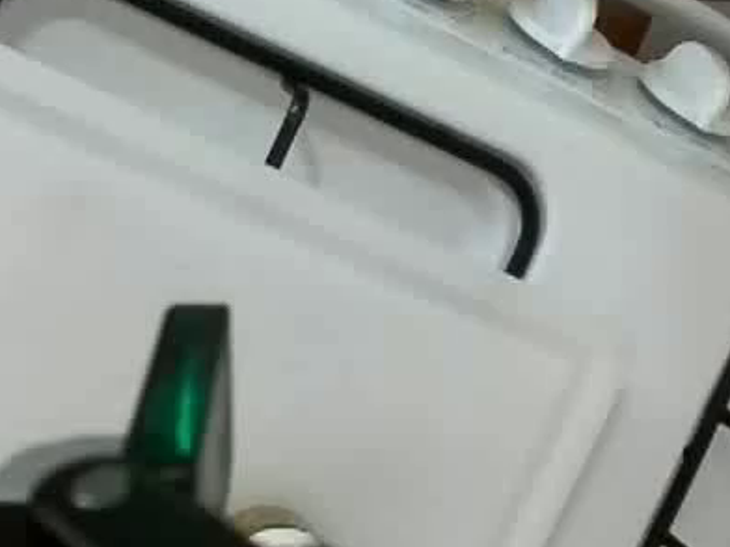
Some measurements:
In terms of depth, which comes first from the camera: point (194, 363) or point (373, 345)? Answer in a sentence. Comparing point (194, 363) with point (373, 345), the nearer to the camera is point (194, 363).
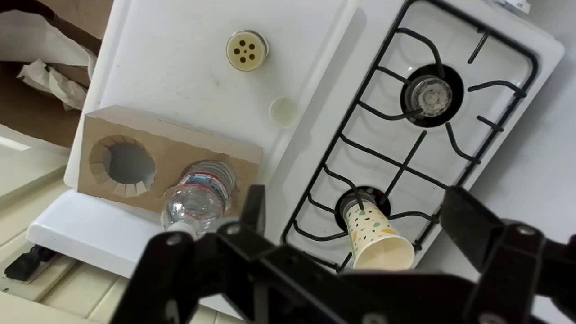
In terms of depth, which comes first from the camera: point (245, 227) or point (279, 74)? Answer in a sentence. Comparing point (245, 227) with point (279, 74), the nearer to the camera is point (245, 227).
